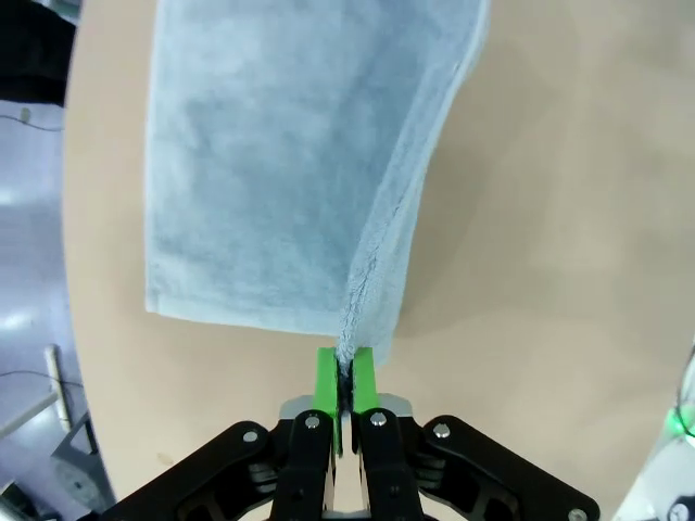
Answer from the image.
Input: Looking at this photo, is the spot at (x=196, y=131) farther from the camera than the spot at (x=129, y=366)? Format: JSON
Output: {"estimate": false}
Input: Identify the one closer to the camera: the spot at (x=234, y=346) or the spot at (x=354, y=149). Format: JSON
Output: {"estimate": "spot at (x=354, y=149)"}
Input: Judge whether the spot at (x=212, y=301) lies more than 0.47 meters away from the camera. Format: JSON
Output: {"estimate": false}
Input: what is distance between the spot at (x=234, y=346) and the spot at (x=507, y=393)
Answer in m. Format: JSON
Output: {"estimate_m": 0.223}
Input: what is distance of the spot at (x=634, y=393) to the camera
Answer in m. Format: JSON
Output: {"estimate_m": 0.269}
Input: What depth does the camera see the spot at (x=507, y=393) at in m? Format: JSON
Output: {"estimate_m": 0.285}
